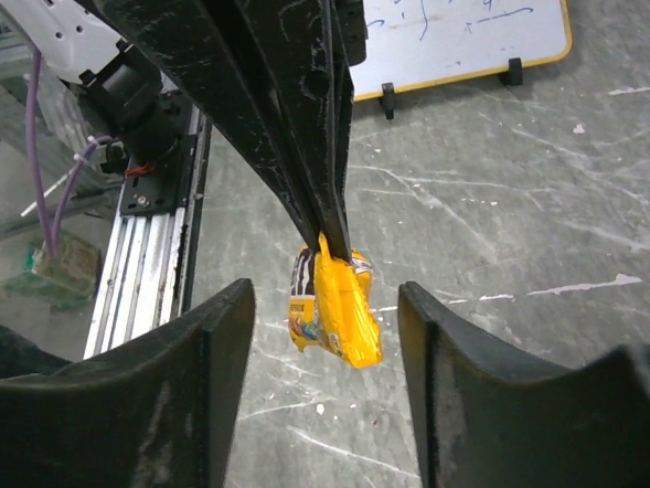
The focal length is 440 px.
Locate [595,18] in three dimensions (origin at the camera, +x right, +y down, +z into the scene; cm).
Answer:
(34.7, -28.9, 53.1)

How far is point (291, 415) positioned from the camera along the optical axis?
384 mm

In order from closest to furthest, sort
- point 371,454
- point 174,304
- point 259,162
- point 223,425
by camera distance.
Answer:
point 223,425, point 259,162, point 371,454, point 174,304

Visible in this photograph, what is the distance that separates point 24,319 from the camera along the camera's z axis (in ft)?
4.690

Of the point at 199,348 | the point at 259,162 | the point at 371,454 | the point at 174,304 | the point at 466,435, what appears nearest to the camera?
the point at 466,435

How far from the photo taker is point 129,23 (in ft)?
0.326

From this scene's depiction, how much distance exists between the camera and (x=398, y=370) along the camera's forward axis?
0.383m

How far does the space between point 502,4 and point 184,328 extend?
1.762 feet

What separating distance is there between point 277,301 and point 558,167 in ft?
1.065

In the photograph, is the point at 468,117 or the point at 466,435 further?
the point at 468,117

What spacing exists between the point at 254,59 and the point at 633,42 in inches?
22.90

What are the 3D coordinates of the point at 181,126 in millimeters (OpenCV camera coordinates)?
(-187, -153, 568)

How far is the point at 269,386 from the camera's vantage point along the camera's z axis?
400mm

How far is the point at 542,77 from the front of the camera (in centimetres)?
50.2

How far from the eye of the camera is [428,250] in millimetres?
430

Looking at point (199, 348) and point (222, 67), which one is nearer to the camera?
point (199, 348)

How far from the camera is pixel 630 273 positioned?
1.245 ft

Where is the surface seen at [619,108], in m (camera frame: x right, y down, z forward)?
(0.328, -0.150, 0.462)

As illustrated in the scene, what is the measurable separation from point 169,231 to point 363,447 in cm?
31.5

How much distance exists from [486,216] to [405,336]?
1.105 feet

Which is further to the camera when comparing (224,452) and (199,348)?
(224,452)

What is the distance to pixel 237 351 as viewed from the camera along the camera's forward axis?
12.8 centimetres

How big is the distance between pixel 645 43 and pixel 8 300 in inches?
70.12
